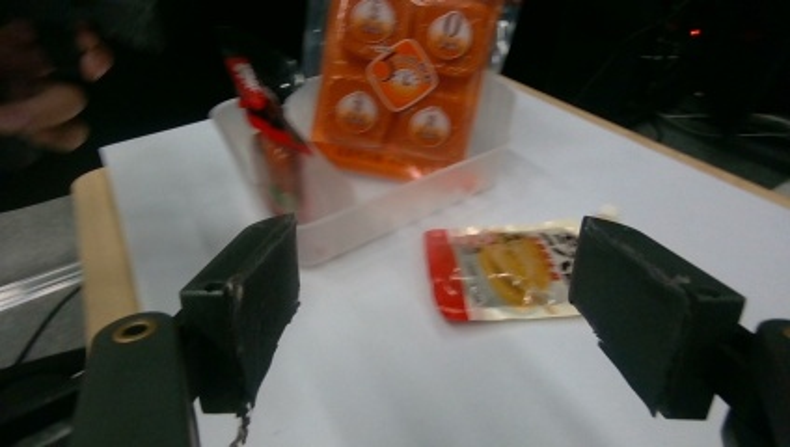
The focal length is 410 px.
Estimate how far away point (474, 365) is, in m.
0.254
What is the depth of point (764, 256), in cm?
31.7
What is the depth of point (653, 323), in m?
0.073
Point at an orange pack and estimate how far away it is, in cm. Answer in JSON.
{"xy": [407, 47], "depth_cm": 35.3}
